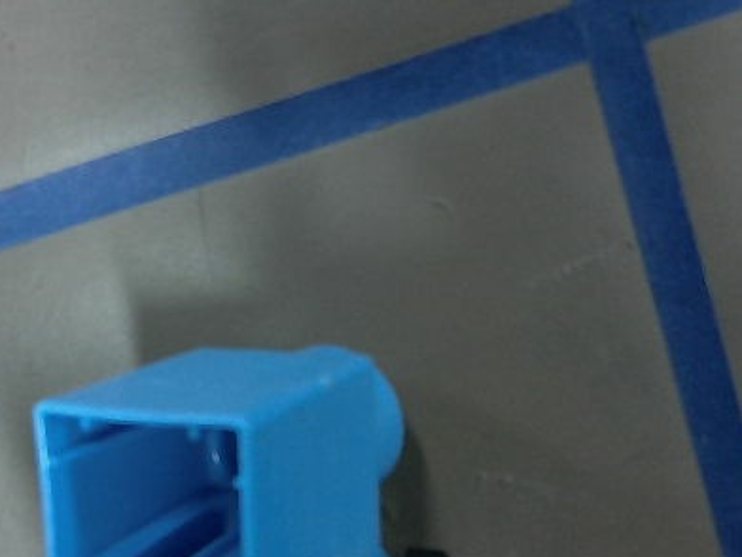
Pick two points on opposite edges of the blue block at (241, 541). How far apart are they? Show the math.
Real span ≈ 5.0 cm
Edge pixels: (48, 541), (379, 541)
Apparent span = 379 - 48 = 331 px
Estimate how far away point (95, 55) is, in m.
0.15
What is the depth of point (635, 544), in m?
0.16
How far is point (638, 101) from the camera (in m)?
0.15
